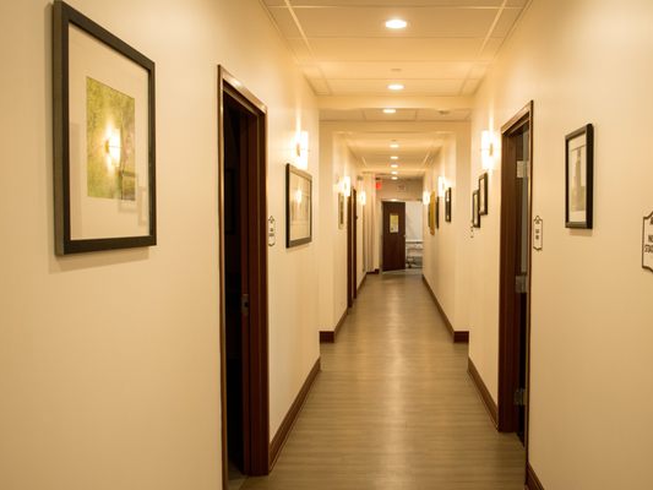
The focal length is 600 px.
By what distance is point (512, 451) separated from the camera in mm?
4098

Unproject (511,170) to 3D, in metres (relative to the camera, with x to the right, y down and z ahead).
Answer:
(1.34, -0.54, 4.33)

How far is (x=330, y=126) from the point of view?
776 cm

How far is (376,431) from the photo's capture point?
14.7 feet

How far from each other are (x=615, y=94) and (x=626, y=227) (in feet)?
1.61

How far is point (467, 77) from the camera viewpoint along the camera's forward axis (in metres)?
5.28

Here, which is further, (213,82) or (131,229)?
(213,82)

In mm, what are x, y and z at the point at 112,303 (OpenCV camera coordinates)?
(-574, 156, 1628)

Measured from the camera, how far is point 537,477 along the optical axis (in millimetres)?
3309

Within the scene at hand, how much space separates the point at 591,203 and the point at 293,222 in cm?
250

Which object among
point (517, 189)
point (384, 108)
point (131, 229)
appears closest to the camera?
point (131, 229)

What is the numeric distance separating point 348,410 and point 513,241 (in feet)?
6.36

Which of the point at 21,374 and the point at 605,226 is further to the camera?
the point at 605,226

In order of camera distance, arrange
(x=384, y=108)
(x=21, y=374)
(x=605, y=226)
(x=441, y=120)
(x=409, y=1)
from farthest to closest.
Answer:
(x=441, y=120) → (x=384, y=108) → (x=409, y=1) → (x=605, y=226) → (x=21, y=374)

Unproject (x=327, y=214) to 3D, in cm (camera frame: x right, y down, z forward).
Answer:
(2, -39, 772)

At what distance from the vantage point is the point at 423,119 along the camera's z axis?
295 inches

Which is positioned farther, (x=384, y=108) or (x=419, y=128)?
(x=419, y=128)

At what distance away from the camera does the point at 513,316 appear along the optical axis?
4361 mm

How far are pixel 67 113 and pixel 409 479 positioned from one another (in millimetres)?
3067

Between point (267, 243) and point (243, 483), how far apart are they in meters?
1.45

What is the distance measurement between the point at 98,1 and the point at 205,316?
4.38 ft

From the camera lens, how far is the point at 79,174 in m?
1.42

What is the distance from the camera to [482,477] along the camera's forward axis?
12.1 ft
